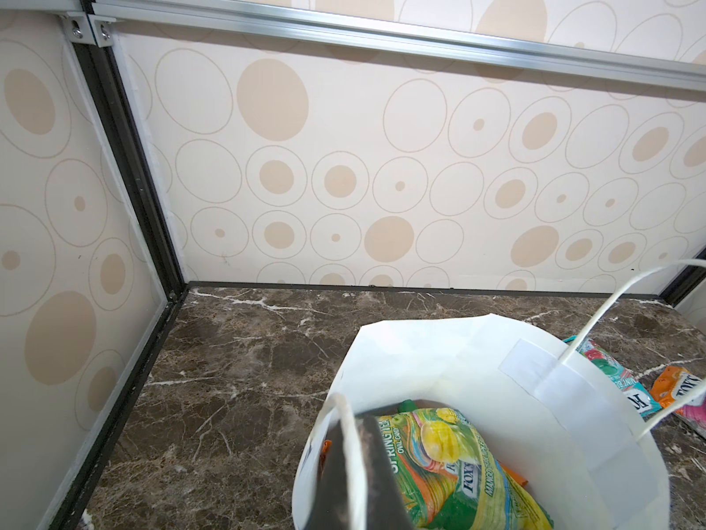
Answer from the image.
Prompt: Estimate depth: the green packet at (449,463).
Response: Approximately 23.5 centimeters

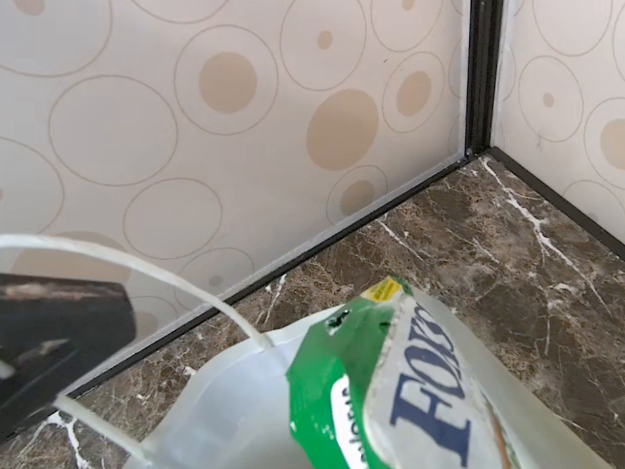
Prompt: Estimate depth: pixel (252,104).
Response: Approximately 50.1 centimeters

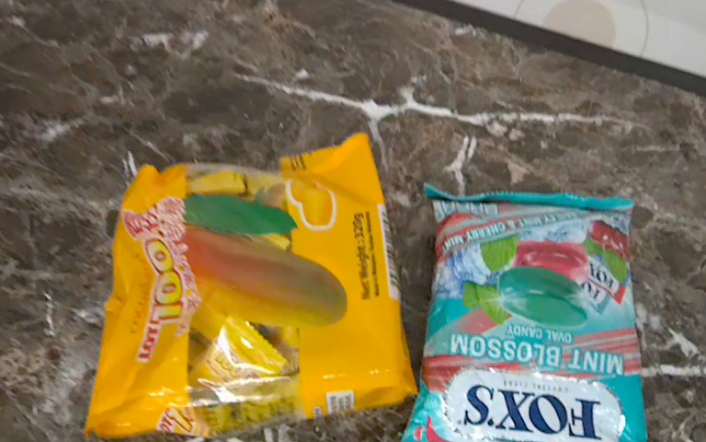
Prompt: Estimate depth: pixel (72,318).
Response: Approximately 36.4 centimeters

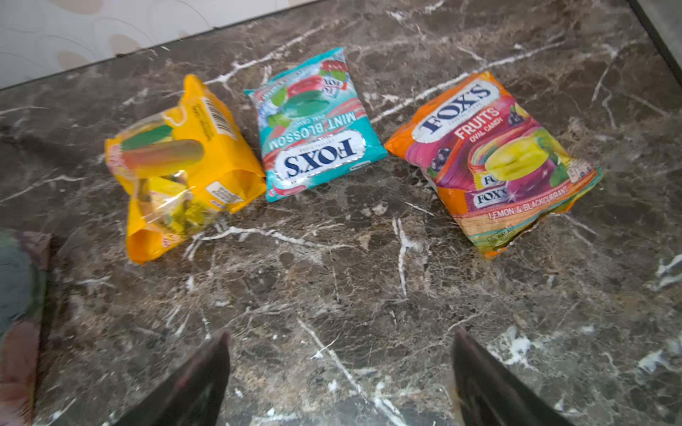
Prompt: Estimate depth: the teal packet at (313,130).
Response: Approximately 25.2 centimeters

